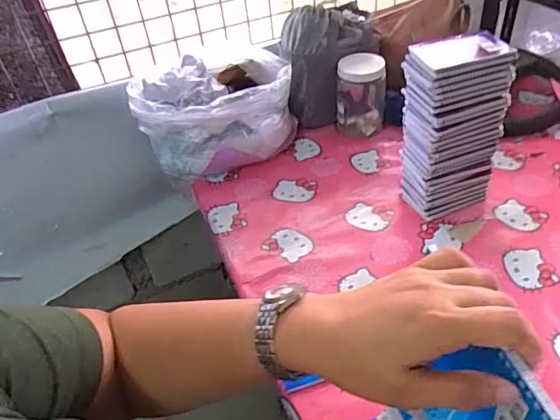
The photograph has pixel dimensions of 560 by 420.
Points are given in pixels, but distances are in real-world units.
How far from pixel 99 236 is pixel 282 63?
561 mm

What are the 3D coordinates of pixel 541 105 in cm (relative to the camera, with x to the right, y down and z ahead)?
(58.8, -23.4, 108.5)

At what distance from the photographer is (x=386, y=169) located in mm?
971

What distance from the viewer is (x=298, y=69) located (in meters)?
1.022

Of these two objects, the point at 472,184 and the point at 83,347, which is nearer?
the point at 83,347

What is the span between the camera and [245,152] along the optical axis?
0.983 m

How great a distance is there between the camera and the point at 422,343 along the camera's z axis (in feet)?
0.874

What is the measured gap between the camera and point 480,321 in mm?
260

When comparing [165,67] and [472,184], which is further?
[165,67]

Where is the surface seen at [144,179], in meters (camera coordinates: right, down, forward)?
(-0.304, -0.068, 1.113)

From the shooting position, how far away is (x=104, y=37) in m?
0.976

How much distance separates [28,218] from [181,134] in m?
0.397

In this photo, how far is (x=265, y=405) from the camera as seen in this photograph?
1420 millimetres

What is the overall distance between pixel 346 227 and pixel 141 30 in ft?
1.862

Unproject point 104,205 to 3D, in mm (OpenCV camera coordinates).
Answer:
(-391, -10, 1110)

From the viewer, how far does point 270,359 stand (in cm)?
31.4

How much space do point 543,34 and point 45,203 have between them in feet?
4.725

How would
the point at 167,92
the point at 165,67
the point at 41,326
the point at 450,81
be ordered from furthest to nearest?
the point at 165,67, the point at 167,92, the point at 450,81, the point at 41,326

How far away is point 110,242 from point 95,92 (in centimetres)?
33.8

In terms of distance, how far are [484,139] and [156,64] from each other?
2.154 feet

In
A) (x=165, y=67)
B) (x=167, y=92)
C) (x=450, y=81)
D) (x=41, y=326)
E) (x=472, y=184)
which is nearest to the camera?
(x=41, y=326)

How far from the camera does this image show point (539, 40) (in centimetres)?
145.4

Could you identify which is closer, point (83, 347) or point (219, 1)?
point (83, 347)
